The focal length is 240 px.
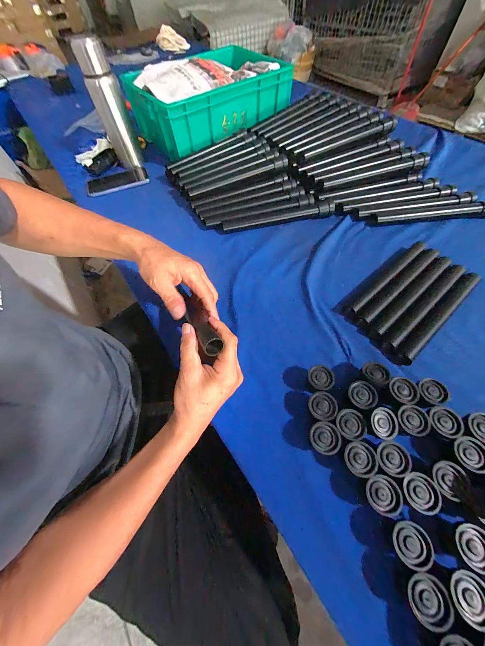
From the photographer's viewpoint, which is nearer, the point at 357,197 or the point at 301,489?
the point at 301,489

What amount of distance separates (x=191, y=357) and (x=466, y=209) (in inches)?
24.38

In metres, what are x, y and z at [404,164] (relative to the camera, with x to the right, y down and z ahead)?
(0.361, -0.354, 0.526)

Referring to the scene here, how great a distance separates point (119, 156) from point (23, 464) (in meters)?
0.749

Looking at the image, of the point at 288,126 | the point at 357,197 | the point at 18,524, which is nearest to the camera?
the point at 18,524

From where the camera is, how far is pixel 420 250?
1.455 feet

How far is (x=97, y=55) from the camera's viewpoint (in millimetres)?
489

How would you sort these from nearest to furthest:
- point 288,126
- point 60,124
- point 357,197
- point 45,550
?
1. point 45,550
2. point 357,197
3. point 288,126
4. point 60,124

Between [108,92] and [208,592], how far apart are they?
0.965m

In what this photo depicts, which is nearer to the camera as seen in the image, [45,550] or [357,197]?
[45,550]

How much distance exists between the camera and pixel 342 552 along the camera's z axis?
0.797 feet

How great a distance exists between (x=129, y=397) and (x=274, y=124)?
74.2 centimetres

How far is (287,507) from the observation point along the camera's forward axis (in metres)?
0.264

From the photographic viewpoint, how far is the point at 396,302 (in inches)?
15.29

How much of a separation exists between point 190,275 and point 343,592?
0.374m

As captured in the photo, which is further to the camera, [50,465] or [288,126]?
[288,126]

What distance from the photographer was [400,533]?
0.231 meters

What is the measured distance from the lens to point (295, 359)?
0.367 m

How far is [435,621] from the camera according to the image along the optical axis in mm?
198

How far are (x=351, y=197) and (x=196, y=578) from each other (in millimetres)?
753

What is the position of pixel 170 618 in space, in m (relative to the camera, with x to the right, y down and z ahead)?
(-0.091, 0.375, 0.299)

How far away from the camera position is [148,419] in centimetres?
38.4

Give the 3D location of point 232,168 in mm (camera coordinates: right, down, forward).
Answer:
(-25, -374, 570)
